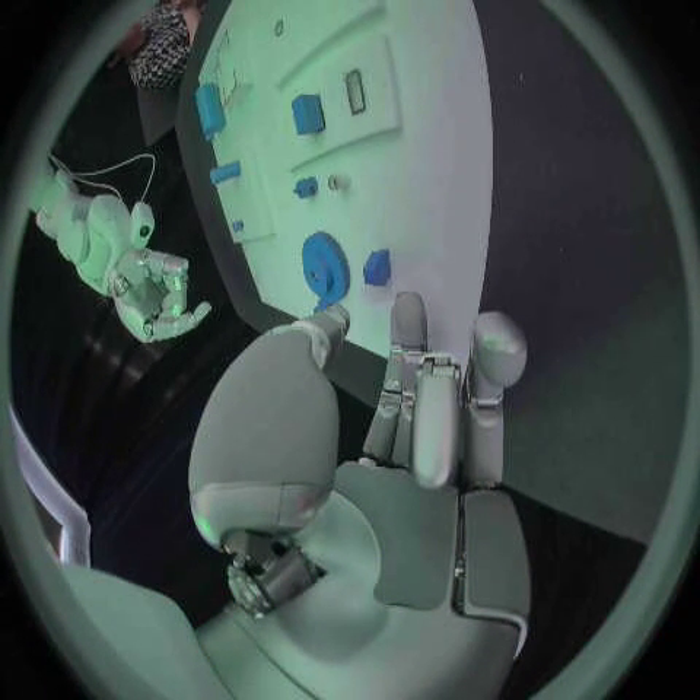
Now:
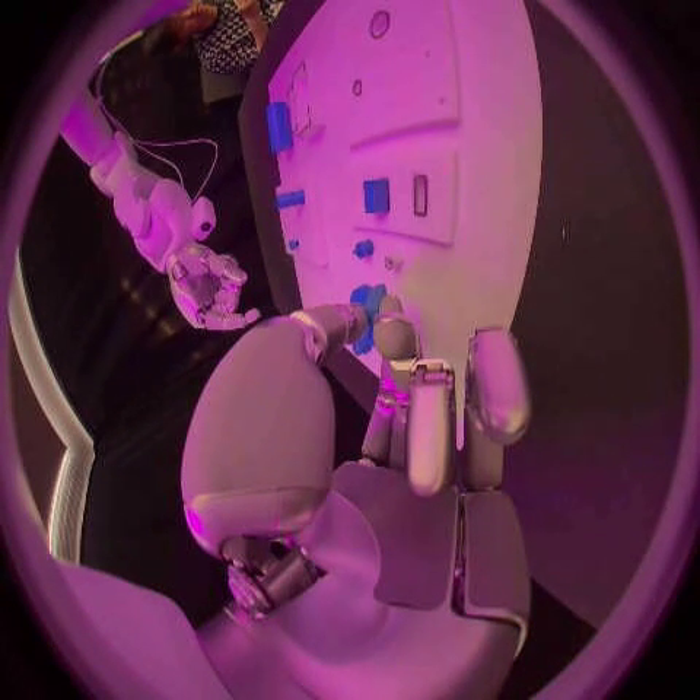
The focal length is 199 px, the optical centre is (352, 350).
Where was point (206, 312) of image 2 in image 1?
[154, 322]
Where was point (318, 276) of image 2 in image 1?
[268, 250]
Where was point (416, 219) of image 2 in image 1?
[355, 119]
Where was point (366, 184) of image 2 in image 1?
[294, 102]
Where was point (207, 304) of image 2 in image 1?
[155, 313]
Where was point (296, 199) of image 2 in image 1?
[231, 171]
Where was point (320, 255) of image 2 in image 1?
[264, 223]
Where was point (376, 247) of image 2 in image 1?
[319, 178]
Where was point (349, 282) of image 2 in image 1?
[298, 238]
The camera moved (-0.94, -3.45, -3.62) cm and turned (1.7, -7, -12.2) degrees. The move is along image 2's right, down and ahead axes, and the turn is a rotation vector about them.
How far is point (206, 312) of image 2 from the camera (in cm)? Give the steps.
Match in image 1: (154, 322)
Lens distortion: too large to triangulate
Depth by eye ≈ 25.7 cm
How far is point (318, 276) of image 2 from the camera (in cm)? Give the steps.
Match in image 1: (268, 250)
Lens distortion: too large to triangulate
Depth by eye ≈ 32.4 cm
